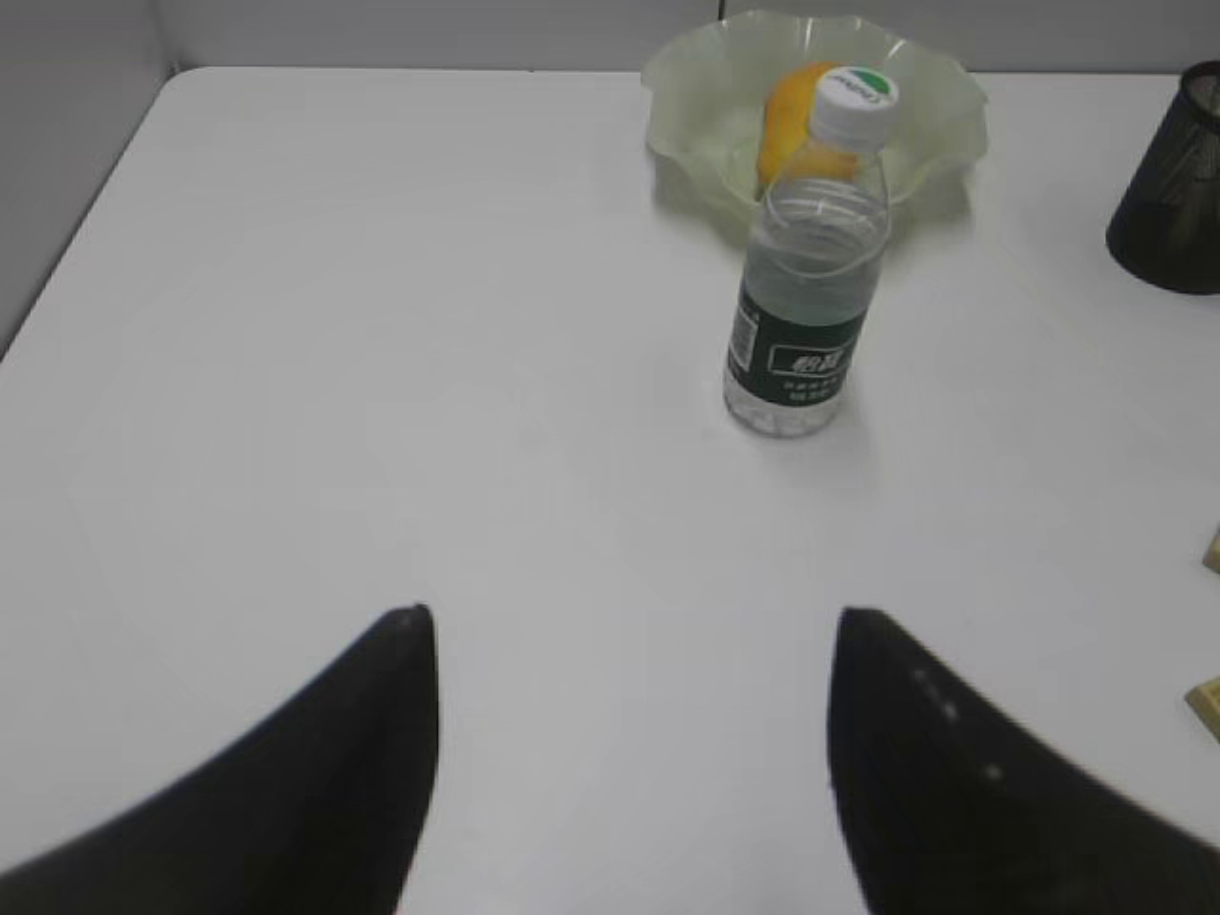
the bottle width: 5 cm.
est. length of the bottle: 17 cm.
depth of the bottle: 37 cm.
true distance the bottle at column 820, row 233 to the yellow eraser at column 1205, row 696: 23 cm.
